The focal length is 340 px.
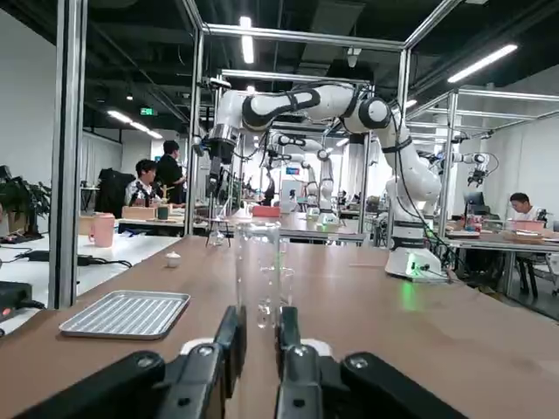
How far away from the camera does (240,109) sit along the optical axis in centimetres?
103.0

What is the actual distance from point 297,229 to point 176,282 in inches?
69.95

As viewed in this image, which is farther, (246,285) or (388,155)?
(388,155)

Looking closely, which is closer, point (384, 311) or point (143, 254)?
point (384, 311)

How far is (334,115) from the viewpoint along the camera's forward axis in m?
1.093

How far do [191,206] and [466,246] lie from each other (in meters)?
2.128

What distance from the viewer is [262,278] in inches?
5.27

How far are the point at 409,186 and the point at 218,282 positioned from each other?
719 millimetres

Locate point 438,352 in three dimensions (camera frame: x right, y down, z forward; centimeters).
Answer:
(30.5, 26.7, 65.0)

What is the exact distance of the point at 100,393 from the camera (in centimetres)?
8.9

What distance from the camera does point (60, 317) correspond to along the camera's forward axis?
0.694 meters

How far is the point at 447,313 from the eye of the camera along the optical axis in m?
0.874

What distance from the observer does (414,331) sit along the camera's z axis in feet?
2.447

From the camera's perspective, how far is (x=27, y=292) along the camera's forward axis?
0.734 m

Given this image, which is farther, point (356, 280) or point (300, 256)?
point (300, 256)

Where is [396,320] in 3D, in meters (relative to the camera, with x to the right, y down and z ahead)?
(0.277, 0.255, 0.807)

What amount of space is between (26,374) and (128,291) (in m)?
0.367
